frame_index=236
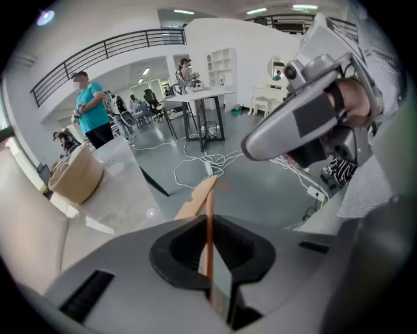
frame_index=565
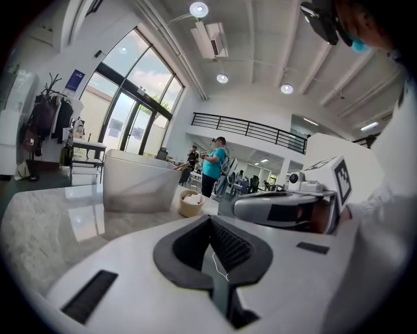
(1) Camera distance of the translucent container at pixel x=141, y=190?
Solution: 38.1 centimetres.
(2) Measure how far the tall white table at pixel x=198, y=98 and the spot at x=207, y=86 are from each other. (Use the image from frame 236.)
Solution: 320.3 centimetres.
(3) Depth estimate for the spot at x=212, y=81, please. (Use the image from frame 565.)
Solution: 497.4 centimetres.
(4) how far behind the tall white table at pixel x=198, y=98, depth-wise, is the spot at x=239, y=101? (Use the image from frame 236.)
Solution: 207.6 centimetres.
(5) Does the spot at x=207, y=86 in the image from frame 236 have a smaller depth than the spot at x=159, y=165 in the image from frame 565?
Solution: No.
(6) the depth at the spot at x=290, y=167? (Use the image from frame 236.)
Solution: 110.1 centimetres.
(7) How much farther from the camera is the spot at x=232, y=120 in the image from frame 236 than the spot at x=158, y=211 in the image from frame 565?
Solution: 190.8 centimetres.
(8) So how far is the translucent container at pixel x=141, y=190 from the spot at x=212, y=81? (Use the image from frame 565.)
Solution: 706.3 centimetres.
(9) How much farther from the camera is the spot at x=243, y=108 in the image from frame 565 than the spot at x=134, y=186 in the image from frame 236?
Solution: 457.5 centimetres.
